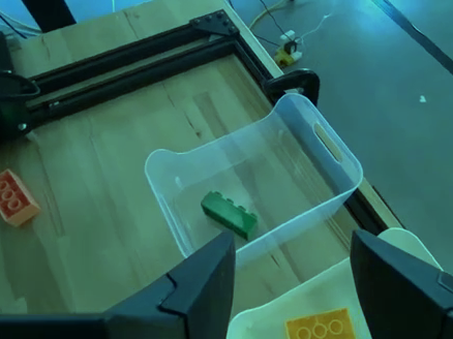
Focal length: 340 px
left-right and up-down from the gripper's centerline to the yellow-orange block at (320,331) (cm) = right by 4.2; down by 18.9
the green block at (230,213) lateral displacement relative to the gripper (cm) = left by 4.9
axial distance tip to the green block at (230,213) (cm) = 23.7
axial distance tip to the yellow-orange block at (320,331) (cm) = 15.9
